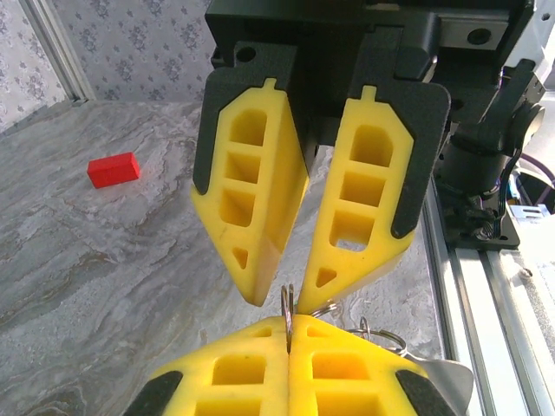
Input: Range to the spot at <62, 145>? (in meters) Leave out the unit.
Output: 0.571
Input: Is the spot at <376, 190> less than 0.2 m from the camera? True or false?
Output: true
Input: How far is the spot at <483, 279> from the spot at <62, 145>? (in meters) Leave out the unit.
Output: 0.640
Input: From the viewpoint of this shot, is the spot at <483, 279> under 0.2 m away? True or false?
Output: false
